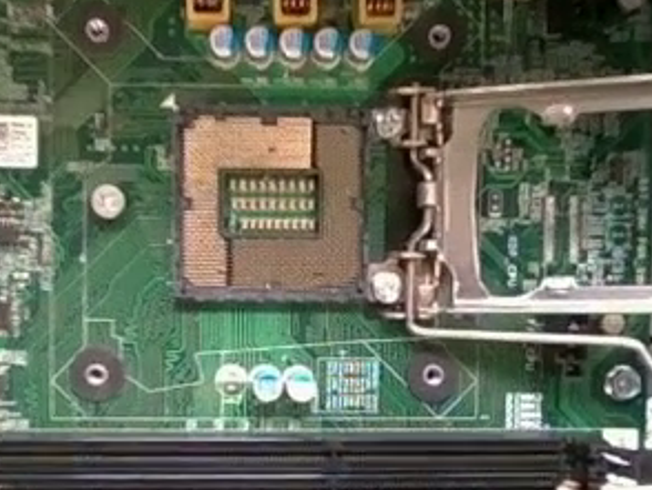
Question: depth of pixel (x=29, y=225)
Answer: 18.7 cm

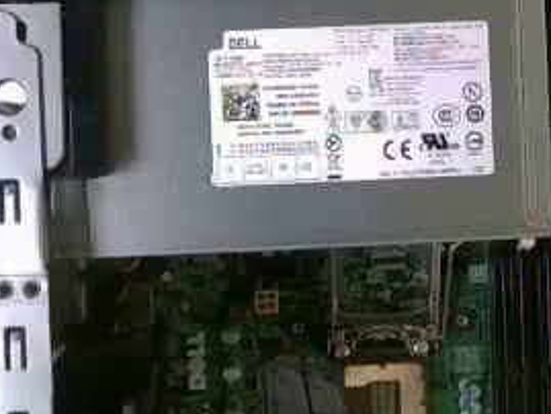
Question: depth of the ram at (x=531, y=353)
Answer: 37.6 cm

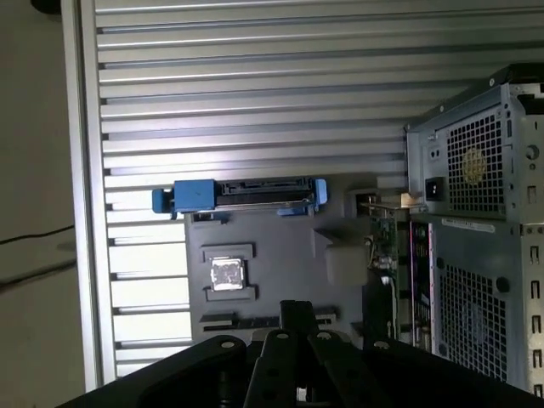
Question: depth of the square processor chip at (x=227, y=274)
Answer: 35.8 cm

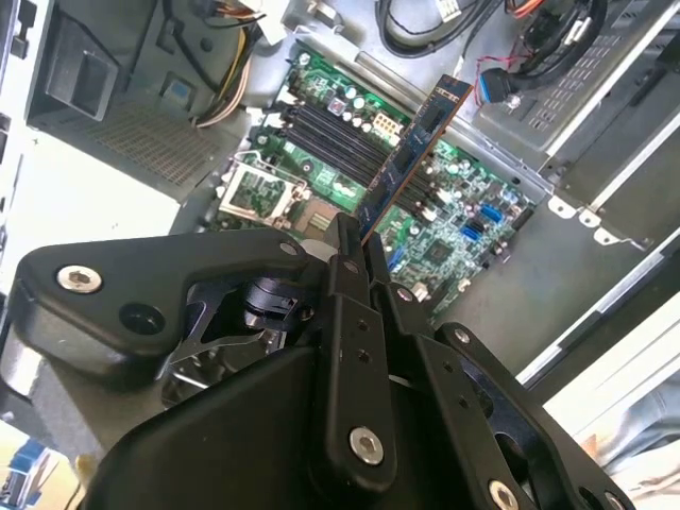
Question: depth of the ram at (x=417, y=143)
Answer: 14.8 cm

